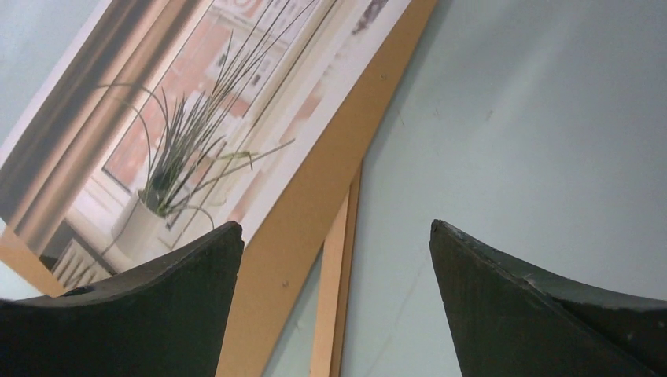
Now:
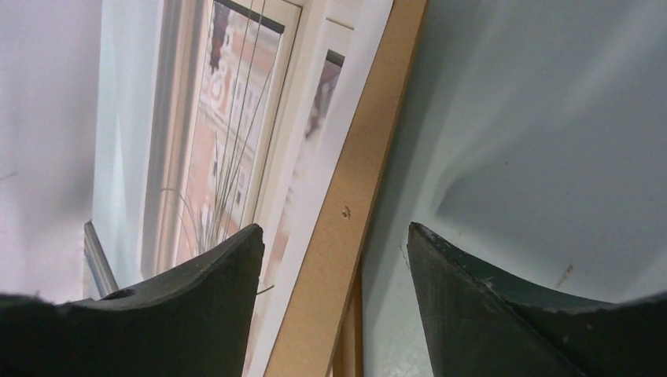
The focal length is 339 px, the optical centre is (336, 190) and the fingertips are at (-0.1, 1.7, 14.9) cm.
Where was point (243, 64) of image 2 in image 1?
out of view
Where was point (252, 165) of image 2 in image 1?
[284, 53]
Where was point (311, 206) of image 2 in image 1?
[348, 80]
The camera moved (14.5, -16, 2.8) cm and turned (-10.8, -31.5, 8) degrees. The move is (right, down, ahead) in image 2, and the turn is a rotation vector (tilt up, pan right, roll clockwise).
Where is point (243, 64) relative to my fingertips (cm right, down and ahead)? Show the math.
In image 1: out of view, so can't triangulate
Depth ≈ 21.8 cm
Right of the camera = (x − centre x) × depth ÷ focal length = (243 − 336) × 21.8 ÷ 339 = -6.0 cm
Down from the camera = (y − centre y) × depth ÷ focal length = (64 − 190) × 21.8 ÷ 339 = -8.1 cm
From the fingertips = (right, down, depth) − fingertips = (-6.0, -8.1, 21.8) − (-0.1, 1.7, 14.9) = (-5.9, -9.8, 6.9) cm
Between the fingers? no
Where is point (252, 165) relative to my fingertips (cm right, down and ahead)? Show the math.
In image 1: (284, 53)
Lens distortion: small
With the camera's turn undone = (284, 53) rotated by (10.8, 31.5, -8) degrees = (455, -45)
Shift in y = -45 − 165 = -210 px
Pixels from centre = -45 − 190 = -235 px
Depth = (focal length × move down − pixels from centre × move ahead) ÷ shift = (339 × (-16) − (-235) × 2.8) ÷ (-210) = (-5424 − (-658)) ÷ (-210) = -4766 ÷ (-210) = 22.7 cm
Right of the camera = (x − centre x) × depth ÷ focal length = (252 − 336) × 22.7 ÷ 339 = -5.6 cm
Down from the camera = (y − centre y) × depth ÷ focal length = (165 − 190) × 22.7 ÷ 339 = -1.7 cm
From the fingertips = (right, down, depth) − fingertips = (-5.6, -1.7, 22.7) − (-0.1, 1.7, 14.9) = (-5.5, -3.4, 7.8) cm
Between the fingers? no
